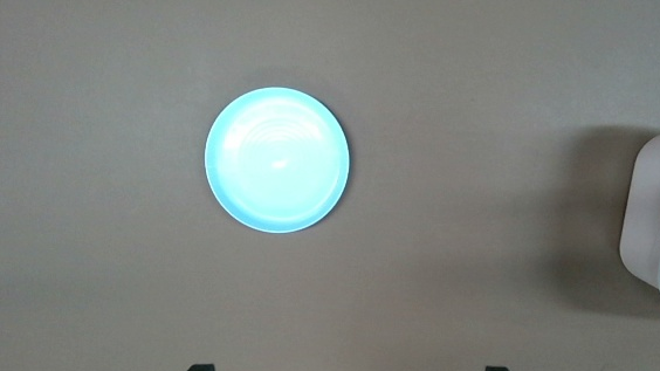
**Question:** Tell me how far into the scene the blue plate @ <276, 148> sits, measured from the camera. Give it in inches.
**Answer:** Roughly 23.1 in.

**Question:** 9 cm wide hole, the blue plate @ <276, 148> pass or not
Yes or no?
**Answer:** No.

